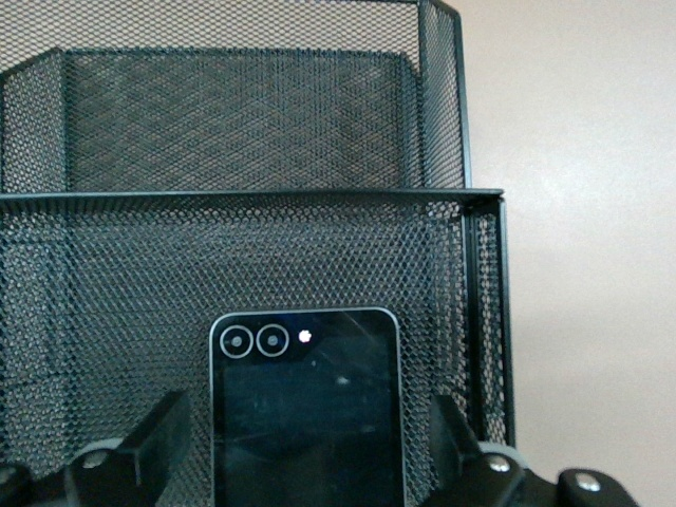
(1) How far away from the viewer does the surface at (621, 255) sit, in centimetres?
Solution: About 31.5 cm.
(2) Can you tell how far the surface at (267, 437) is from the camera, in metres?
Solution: Depth: 0.154 m.
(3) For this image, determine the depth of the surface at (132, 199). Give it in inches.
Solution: 5.7 in from the camera.
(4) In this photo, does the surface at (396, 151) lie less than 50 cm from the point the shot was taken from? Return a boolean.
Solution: true
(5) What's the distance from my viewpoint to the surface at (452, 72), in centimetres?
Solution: 19.1 cm or so.
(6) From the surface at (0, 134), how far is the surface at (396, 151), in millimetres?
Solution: Just about 243 mm.
